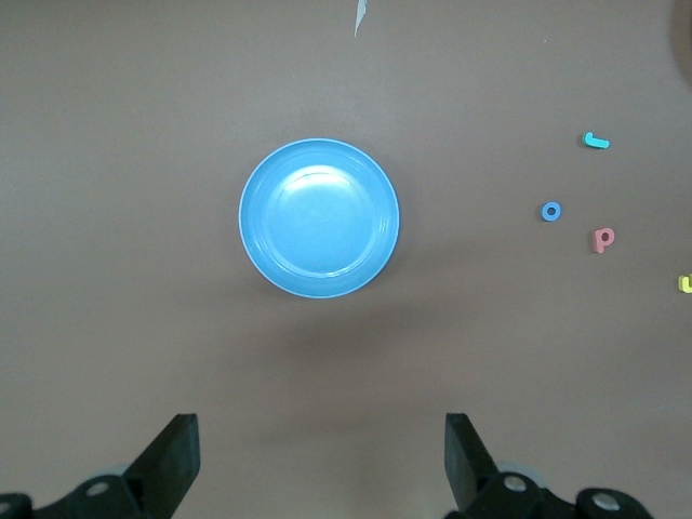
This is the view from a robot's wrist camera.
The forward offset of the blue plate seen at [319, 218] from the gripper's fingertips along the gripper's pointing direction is 379 millimetres.
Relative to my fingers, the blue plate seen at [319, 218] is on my left.
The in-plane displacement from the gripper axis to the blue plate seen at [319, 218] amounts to 28 millimetres left and 87 millimetres up.
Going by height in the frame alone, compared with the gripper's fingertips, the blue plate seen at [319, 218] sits higher.
